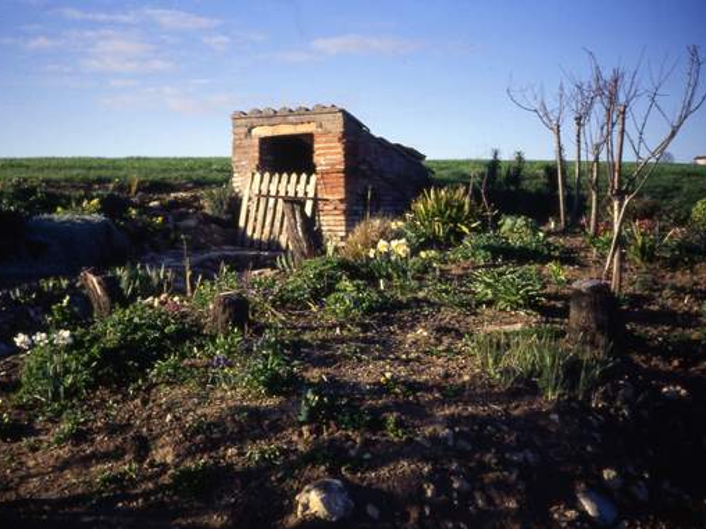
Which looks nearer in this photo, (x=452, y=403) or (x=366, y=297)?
(x=452, y=403)

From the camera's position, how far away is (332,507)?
9.31ft

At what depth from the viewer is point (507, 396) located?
379cm

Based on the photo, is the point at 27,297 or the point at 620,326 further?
the point at 27,297

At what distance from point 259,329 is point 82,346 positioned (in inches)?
59.1

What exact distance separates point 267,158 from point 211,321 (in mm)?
8754

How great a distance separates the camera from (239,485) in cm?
308

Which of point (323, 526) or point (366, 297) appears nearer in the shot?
point (323, 526)

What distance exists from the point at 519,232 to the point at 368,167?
14.1ft

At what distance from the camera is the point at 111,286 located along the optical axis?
6.30m

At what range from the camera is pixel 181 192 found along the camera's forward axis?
55.5 feet

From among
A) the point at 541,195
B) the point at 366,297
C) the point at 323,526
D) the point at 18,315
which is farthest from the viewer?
the point at 541,195

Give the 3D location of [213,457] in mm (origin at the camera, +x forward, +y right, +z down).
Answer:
(3312, -815, 1127)

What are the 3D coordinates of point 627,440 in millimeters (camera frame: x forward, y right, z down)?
(3584, 1670, 1076)

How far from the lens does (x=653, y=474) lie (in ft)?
11.2

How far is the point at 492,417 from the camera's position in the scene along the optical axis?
357 centimetres

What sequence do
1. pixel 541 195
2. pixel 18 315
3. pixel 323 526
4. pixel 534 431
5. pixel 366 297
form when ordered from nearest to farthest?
pixel 323 526 < pixel 534 431 < pixel 366 297 < pixel 18 315 < pixel 541 195

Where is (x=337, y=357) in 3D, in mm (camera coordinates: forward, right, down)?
(4409, -125, 715)

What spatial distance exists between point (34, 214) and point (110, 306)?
6.14 meters

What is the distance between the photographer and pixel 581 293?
4.43 m

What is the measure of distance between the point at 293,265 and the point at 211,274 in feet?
6.36

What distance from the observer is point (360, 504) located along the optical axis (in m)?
2.93

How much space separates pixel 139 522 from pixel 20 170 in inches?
924
